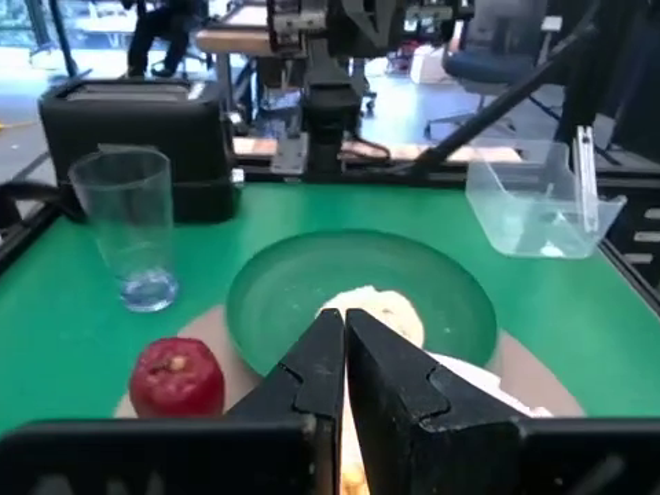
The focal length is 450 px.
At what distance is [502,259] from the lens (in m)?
0.556

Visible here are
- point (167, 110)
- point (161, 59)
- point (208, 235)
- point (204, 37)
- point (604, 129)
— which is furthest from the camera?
point (161, 59)

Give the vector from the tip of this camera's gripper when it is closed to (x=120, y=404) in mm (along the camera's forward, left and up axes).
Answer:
(242, 175, -109)

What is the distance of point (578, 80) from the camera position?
623 millimetres

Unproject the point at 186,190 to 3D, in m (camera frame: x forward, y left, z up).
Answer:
(0.556, 0.183, 0.072)

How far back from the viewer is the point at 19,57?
4.122 m

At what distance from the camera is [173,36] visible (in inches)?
138.36

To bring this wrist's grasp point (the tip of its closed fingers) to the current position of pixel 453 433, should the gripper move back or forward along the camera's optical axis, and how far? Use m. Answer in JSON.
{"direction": "back", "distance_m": 0.061}

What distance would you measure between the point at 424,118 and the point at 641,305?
10.089ft

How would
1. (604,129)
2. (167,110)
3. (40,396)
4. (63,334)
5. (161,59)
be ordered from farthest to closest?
(161,59)
(604,129)
(167,110)
(63,334)
(40,396)

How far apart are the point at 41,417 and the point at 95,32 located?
15.449ft

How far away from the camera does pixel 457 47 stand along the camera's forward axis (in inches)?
124.11

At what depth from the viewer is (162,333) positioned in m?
0.422

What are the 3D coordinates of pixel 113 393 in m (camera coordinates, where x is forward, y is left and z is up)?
(0.361, 0.183, -0.123)

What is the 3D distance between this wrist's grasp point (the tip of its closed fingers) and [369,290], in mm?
331

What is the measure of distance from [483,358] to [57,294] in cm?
43.0

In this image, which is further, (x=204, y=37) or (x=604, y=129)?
(x=604, y=129)

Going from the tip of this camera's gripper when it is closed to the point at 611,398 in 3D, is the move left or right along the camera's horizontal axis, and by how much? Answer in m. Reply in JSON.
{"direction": "right", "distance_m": 0.236}

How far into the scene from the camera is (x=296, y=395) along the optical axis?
0.064m

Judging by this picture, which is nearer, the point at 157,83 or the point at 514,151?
the point at 157,83

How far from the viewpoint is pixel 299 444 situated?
3.5 centimetres

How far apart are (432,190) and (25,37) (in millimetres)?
4920

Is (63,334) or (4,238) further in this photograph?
(4,238)

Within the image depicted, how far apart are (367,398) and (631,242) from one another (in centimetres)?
82.7

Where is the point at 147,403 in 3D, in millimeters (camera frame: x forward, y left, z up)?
(276, 117, -100)

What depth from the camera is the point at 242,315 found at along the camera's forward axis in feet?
1.362

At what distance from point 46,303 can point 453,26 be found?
0.503 m
